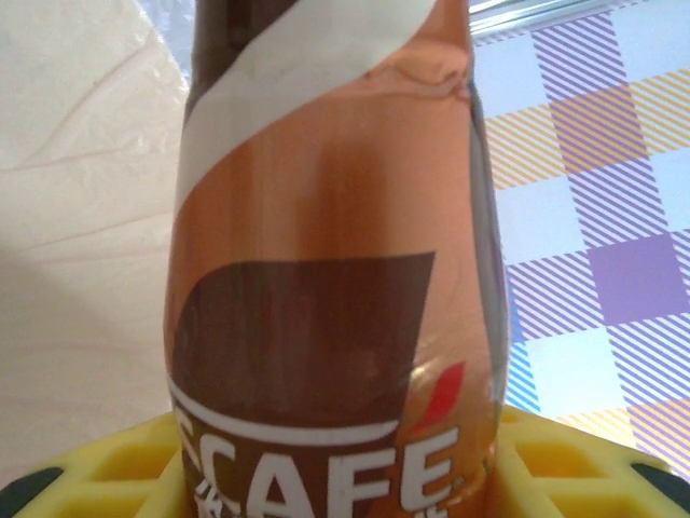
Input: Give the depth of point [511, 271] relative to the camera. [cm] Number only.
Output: 48.7
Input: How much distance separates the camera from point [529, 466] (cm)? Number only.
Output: 6.8
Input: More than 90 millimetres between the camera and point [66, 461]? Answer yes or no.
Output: no
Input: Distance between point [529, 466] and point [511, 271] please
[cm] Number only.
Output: 45.2
